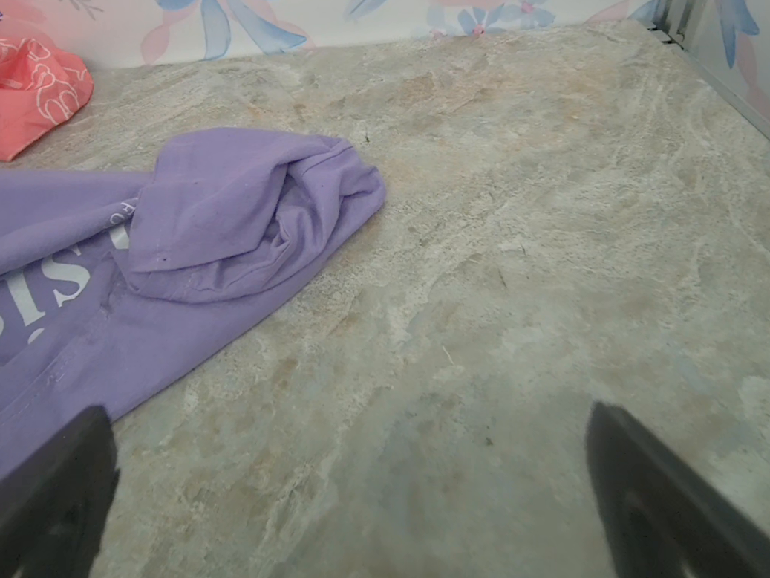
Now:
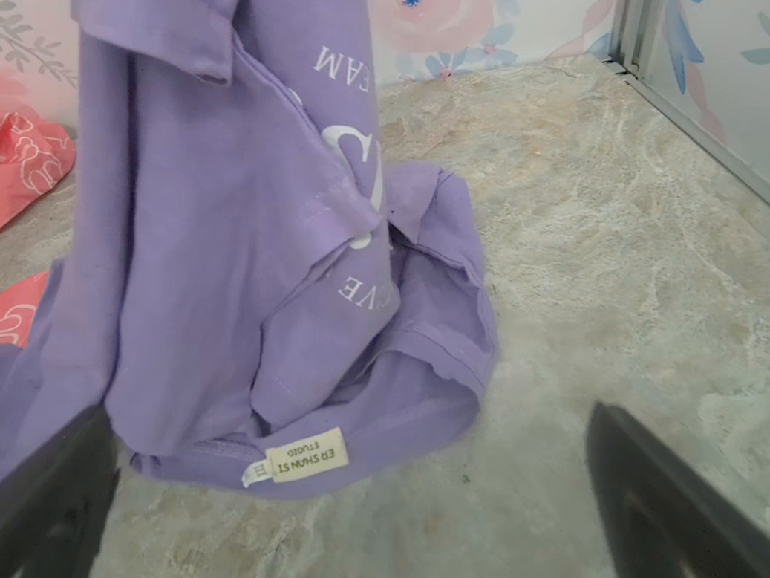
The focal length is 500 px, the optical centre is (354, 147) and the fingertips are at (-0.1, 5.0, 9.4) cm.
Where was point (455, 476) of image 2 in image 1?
[477, 438]
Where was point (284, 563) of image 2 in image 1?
[297, 510]
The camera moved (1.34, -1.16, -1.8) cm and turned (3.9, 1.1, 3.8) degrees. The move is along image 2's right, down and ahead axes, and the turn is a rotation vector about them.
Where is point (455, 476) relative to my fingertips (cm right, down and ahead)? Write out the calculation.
Same point in image 1: (477, 438)
Lens distortion: small
With the camera's turn undone = (477, 438) rotated by (-3.9, -1.1, -3.8) degrees = (493, 475)
Parallax in x = 493 - 455 = 38 px
Pixels from centre = 493 - 354 = 139 px
Depth = (focal length · move right - pixels from centre · move ahead) / parallax = (500 · 1.34 - 139 · (-1.8)) / 38 = (670 - (-250.2)) / 38 = 920.2 / 38 = 24.2 cm
Right of the camera ≈ 5.0 cm
Down from the camera ≈ 15.0 cm
Offset = (right, down, depth) - fingertips = (5.0, 15.0, 24.2) - (-0.1, 5.0, 9.4) = (5.1, 10.0, 14.8) cm
Between the fingers? no
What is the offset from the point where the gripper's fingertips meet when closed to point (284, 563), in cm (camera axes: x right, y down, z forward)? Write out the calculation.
Same point in image 1: (297, 510)
Lens distortion: small, but non-square pixels can throw off triangulation
Depth ≈ 23.1 cm
Right of the camera ≈ -3.2 cm
Down from the camera ≈ 18.0 cm
Offset = (right, down, depth) - fingertips = (-3.2, 18.0, 23.1) - (-0.1, 5.0, 9.4) = (-3.1, 13.0, 13.7) cm
Between the fingers? no
